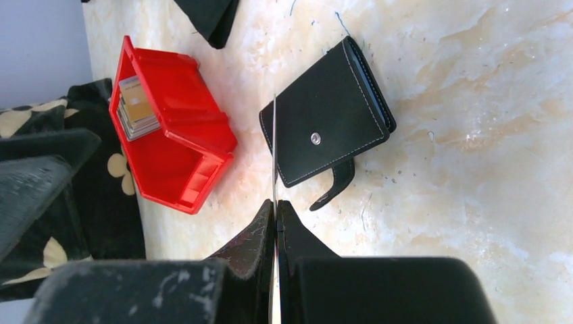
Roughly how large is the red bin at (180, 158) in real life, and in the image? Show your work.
Real size ~ 18.2 cm
Opposite edges: (143, 49), (202, 204)
Apparent size = sqrt((202 - 143)**2 + (204 - 49)**2) = 166 px
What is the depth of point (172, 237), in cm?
49.6
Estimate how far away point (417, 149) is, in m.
0.190
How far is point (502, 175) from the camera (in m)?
0.159
